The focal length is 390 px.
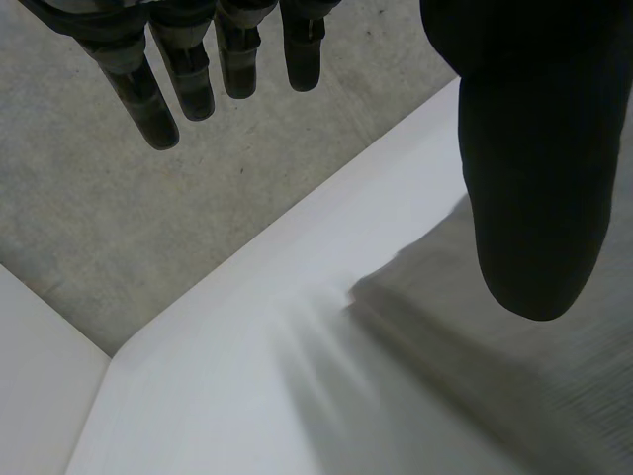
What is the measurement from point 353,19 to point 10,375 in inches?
27.01

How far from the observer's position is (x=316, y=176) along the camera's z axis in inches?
26.53

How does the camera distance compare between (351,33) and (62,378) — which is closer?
(62,378)

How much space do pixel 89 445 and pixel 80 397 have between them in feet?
0.366

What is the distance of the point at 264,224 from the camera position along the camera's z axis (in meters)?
0.665

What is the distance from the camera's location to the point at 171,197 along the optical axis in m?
0.614

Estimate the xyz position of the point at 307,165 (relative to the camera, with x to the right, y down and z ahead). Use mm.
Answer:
(-18, -129, 666)

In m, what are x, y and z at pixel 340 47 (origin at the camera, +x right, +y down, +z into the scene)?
(0.038, -0.319, 0.638)

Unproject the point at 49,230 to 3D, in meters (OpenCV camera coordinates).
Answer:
(-0.399, -0.016, 0.574)

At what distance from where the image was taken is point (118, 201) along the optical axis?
593mm

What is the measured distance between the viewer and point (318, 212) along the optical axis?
0.556 metres

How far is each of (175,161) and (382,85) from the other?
0.371 meters

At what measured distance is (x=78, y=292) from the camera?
60.5cm

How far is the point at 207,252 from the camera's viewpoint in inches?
25.56

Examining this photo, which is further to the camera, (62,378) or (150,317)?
(150,317)

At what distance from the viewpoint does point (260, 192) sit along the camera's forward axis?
653mm

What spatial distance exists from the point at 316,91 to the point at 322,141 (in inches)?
3.17

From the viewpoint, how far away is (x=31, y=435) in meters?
0.401

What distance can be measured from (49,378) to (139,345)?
0.118m

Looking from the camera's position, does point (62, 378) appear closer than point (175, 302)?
Yes

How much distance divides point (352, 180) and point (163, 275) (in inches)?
13.53
